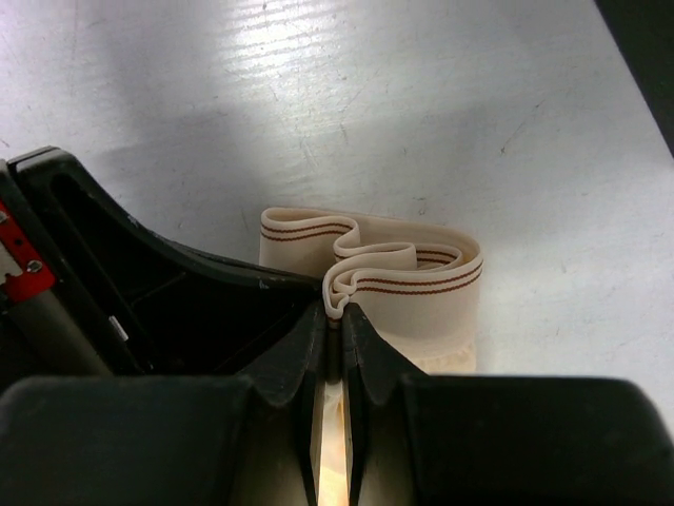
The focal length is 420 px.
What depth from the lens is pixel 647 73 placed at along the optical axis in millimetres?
129

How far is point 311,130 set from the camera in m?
0.149

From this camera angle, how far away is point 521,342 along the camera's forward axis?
18.6cm

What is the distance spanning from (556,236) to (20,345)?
0.170 metres

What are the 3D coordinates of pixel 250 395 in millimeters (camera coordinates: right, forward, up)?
(-8, 37, -13)

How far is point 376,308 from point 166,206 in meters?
0.093

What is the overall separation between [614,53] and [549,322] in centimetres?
10.6

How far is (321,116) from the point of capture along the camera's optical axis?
14.7 centimetres

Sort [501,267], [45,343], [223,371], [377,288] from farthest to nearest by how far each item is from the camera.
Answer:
[501,267]
[377,288]
[223,371]
[45,343]

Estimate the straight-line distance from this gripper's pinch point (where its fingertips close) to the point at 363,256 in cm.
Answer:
2.2

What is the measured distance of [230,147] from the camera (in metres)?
0.154

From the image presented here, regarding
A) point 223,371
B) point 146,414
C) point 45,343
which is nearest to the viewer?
point 146,414

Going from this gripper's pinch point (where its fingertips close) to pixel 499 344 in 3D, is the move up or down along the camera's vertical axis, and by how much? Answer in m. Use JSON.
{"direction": "down", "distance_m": 0.023}

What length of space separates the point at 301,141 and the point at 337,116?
0.016 m

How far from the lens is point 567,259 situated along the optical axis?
166 millimetres

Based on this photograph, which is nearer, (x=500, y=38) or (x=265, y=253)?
(x=500, y=38)

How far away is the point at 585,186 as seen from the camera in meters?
0.152

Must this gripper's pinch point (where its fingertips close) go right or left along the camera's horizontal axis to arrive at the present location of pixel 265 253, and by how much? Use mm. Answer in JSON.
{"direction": "left", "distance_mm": 24}

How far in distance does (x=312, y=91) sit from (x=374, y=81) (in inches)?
0.85

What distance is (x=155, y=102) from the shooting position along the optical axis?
0.487 feet

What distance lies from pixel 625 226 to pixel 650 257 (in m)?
0.019

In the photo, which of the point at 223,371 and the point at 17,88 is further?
the point at 17,88

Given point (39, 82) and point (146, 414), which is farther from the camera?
point (39, 82)

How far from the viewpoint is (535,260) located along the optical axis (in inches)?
6.58

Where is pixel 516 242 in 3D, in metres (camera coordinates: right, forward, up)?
(0.072, 0.164, 0.003)

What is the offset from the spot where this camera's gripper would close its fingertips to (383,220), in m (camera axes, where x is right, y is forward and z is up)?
(0.022, 0.013, 0.031)

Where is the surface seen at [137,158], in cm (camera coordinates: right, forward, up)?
(-7.6, 15.9, 3.6)
